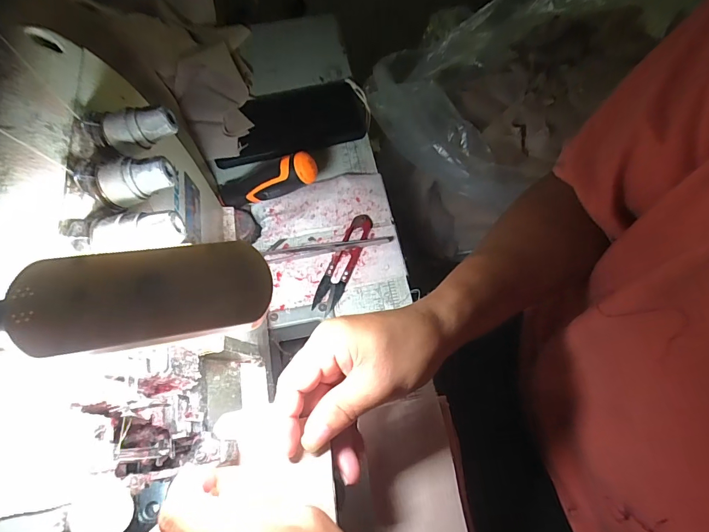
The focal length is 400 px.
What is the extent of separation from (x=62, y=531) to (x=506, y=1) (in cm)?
58.6

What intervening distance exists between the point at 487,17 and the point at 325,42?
0.635 feet

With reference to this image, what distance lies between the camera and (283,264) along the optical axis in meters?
0.379

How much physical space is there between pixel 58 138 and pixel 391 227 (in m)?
0.278

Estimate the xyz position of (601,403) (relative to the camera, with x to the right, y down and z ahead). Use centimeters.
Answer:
(19.4, 10.8, 31.4)

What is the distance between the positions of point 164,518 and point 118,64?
0.399 metres

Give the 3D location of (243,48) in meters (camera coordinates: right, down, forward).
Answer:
(-0.138, -0.269, 0.497)

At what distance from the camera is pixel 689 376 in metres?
0.242

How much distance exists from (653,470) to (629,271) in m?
0.136

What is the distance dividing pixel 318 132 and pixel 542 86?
251mm

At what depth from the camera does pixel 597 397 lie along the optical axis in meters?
0.318

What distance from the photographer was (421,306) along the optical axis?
9.81 inches

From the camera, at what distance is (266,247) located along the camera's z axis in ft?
1.292

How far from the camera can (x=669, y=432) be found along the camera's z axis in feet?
0.849

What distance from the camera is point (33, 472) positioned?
0.137 m

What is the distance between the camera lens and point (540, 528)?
1.427ft

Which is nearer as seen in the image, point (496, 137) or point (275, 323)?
point (275, 323)

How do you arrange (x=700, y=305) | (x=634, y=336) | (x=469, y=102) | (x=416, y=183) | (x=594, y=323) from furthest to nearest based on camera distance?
1. (x=416, y=183)
2. (x=469, y=102)
3. (x=594, y=323)
4. (x=634, y=336)
5. (x=700, y=305)

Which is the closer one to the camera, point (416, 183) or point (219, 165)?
point (219, 165)

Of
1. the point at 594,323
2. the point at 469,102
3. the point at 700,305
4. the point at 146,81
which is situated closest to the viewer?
the point at 700,305

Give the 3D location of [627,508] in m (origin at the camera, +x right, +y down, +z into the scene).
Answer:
(0.204, 0.181, 0.299)

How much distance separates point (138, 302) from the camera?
0.128m

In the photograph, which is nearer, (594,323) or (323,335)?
(323,335)
